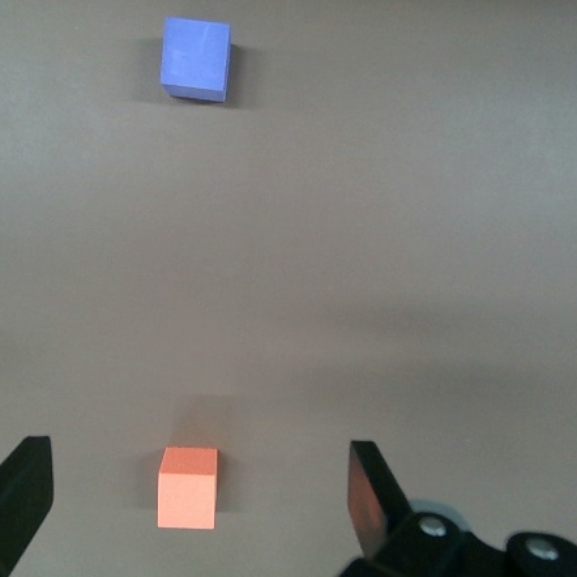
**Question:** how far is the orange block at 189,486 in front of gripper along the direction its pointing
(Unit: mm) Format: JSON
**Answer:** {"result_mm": 347}

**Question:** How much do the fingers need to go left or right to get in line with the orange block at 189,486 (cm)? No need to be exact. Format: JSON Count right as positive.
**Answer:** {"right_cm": -4}

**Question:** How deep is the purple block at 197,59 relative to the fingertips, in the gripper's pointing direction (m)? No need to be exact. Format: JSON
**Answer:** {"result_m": 0.33}

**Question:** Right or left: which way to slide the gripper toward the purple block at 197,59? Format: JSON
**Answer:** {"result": "left"}

